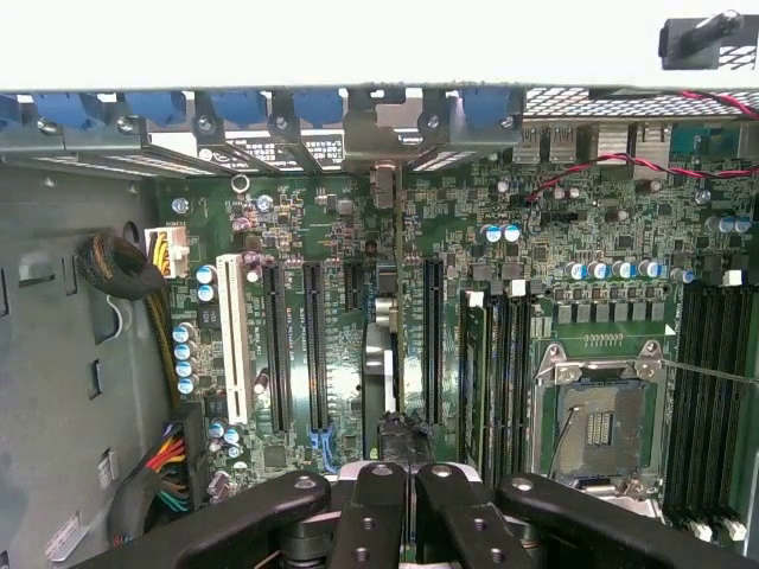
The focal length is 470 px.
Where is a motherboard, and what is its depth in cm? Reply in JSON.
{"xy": [547, 301], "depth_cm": 24.9}
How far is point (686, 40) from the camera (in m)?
0.087
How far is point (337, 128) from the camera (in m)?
0.125
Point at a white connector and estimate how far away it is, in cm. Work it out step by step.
Location: (230, 277)
Endpoints: (229, 254), (242, 422)
Apparent size = √((242 − 229)² + (422 − 254)²) = 169 px
True size ≈ 8.5 cm
Distance from the camera = focal length × true size ÷ apparent size = 470 × 8.5 ÷ 169 = 23.6 cm
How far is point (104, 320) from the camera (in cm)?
19.1
